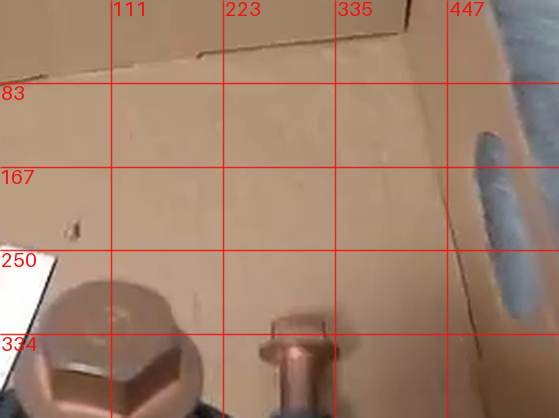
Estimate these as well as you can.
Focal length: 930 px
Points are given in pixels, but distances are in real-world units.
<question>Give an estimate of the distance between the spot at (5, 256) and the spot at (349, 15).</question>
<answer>Around 131 mm.</answer>
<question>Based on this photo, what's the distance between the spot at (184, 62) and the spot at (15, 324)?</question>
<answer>Straight line: 103 mm.</answer>
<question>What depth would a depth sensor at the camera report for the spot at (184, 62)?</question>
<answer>The camera is 306 mm from the spot at (184, 62).</answer>
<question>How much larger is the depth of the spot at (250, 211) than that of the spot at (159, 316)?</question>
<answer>About 166 mm further away.</answer>
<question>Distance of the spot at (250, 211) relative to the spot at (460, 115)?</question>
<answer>I'd say 63 mm.</answer>
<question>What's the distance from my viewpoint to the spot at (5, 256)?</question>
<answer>Roughly 272 mm.</answer>
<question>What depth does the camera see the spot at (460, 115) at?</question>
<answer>It's roughly 264 mm from the lens.</answer>
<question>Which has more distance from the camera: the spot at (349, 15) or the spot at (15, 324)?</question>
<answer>Looks like the spot at (349, 15).</answer>
